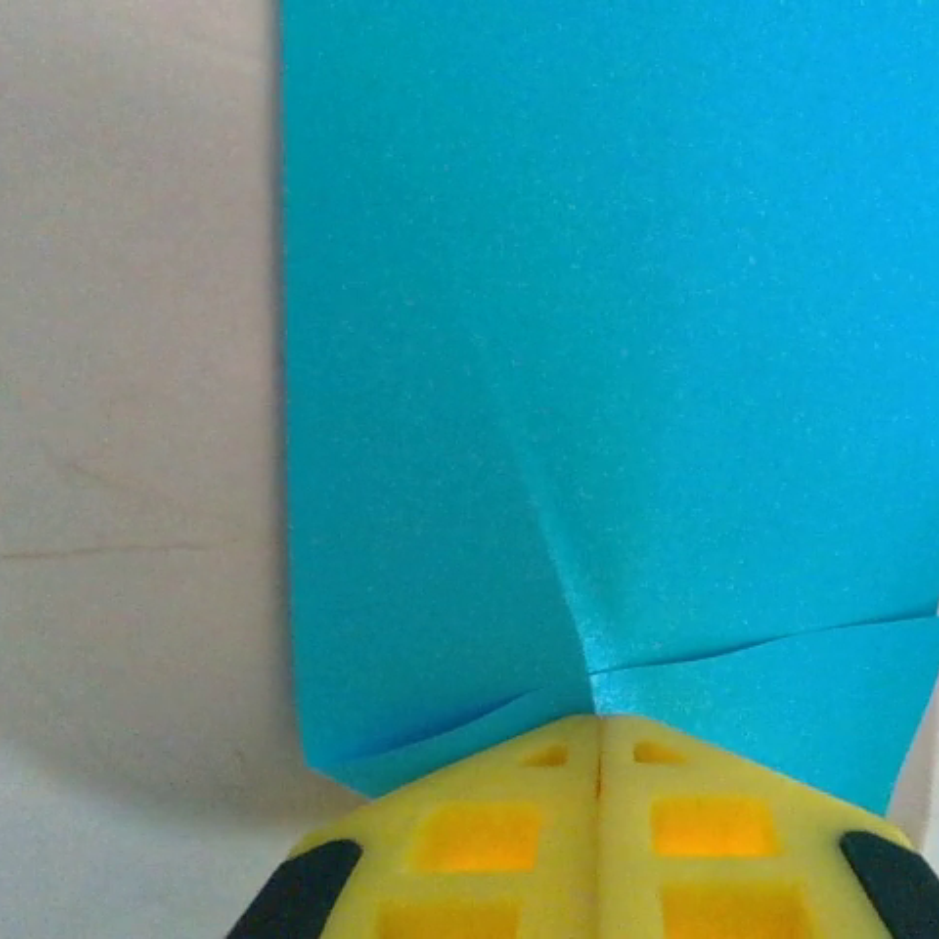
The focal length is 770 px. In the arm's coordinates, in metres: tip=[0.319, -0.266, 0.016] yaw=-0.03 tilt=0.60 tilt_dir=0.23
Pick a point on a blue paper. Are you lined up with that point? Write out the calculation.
Blue paper: pixel (652, 274)
Going straight down, the gripper lands at: (594, 750)
Gap right in the image ~ 0.007 m
Gap up in the image ~ 0.056 m
Image right, in the arm's axes = (cos(yaw), sin(yaw)) = (cos(-0.03), sin(-0.03)) = (1.000, -0.030)
Image up, in the arm's axes = (-sin(yaw), cos(yaw)) = (0.030, 1.000)
Move = gap right * image right + gap up * image up = 0.007 * (1.000, -0.030) + 0.056 * (0.030, 1.000) = (0.009, 0.056) m
New position = tip + move = (0.319, -0.266) + (0.009, 0.056) = (0.328, -0.210) m
Distance to move = sqrt(0.009**2 + 0.056**2) = 0.057 m
Lined up (within 0.02 m)? 0.057 >= 0.02, so no
